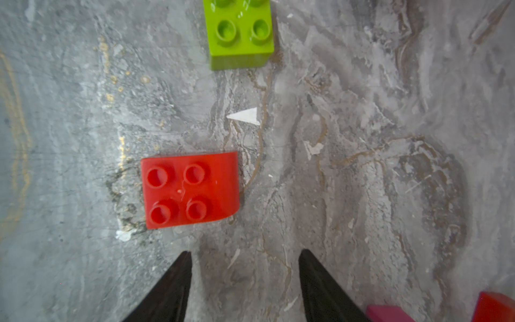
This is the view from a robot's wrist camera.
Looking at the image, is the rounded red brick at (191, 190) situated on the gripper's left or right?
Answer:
Left.
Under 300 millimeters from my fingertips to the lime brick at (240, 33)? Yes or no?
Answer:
Yes.
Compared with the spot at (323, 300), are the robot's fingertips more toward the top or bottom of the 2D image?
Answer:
Top.
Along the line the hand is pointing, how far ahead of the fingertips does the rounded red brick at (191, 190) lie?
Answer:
0.010 meters.
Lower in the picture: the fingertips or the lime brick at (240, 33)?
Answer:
The fingertips.
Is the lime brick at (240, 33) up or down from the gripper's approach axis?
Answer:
Up.
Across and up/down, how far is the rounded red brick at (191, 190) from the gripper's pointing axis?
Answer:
0.028 meters left / 0.036 meters up.
